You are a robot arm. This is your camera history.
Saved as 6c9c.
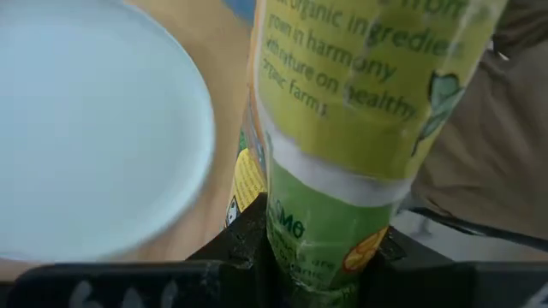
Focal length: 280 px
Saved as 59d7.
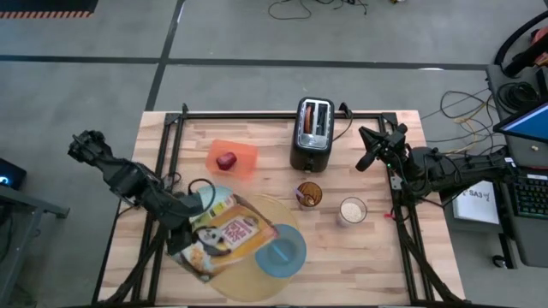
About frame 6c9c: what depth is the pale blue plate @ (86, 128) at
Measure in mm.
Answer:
278 millimetres, roughly.
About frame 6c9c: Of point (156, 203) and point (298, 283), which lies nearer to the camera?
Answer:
Point (298, 283) is the nearer one.
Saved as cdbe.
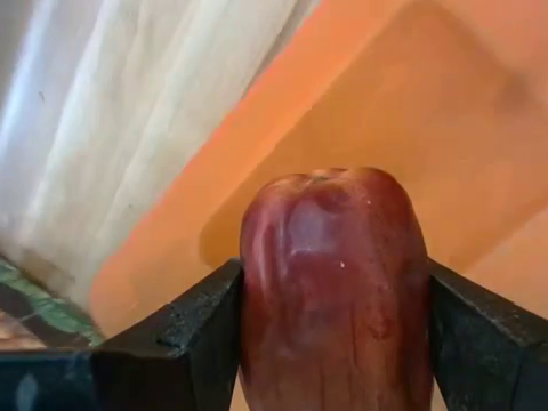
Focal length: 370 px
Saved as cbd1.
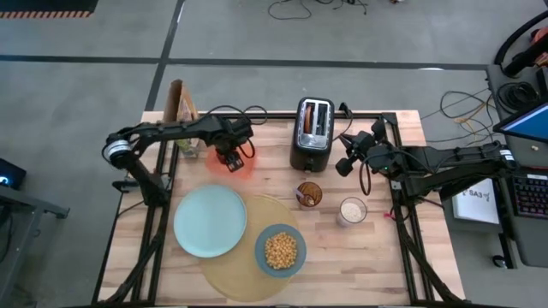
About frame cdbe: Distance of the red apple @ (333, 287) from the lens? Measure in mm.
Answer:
Roughly 81 millimetres.
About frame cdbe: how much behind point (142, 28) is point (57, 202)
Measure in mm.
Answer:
34 millimetres more distance.
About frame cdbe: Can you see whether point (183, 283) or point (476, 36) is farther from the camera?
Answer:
That's point (183, 283).
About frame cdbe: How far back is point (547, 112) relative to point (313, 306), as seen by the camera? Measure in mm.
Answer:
72 millimetres behind.
